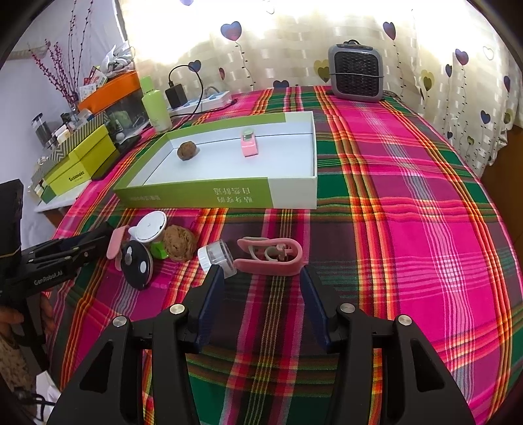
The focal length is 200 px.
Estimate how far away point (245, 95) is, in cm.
48.6
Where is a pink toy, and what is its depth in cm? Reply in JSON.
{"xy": [269, 254], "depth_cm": 13.9}
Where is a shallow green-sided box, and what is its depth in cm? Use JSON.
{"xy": [278, 177], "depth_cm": 15.1}
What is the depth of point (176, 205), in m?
0.203
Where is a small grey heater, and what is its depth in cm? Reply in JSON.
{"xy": [355, 65], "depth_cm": 28.3}
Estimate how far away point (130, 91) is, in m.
0.459
